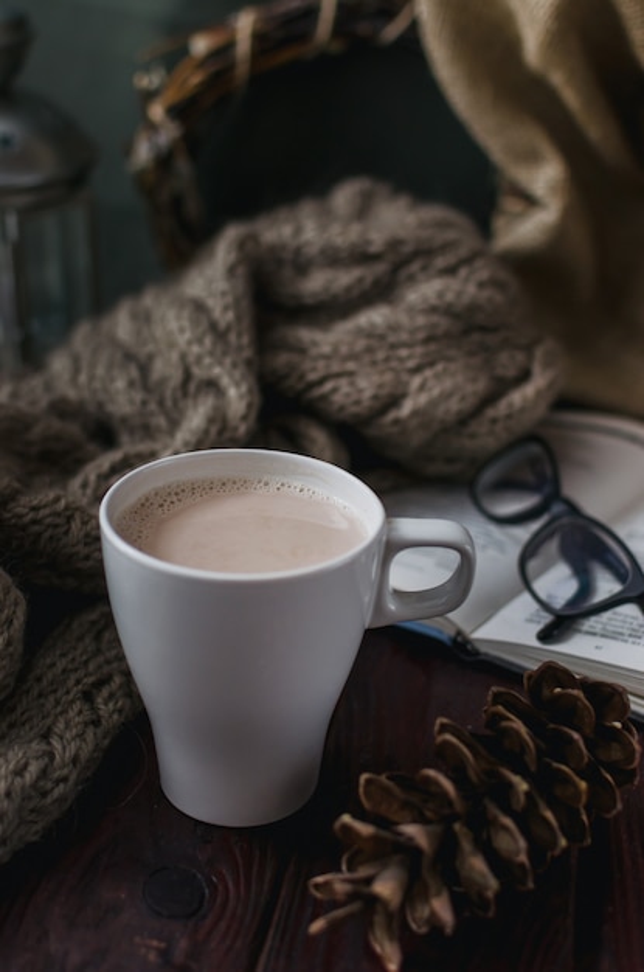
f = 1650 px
the white mug rim near (245,575) distance to camera - 48.7 cm
the white mug near (258,638) to the white mug rim near (245,575) dist - 2.0 cm
max dimension of the white mug rim near (245,575) - 8.8 cm
the white mug near (258,638)_width - 8.5 cm
which farther the eyeglass lens near (574,565) or the white mug near (258,638) - the eyeglass lens
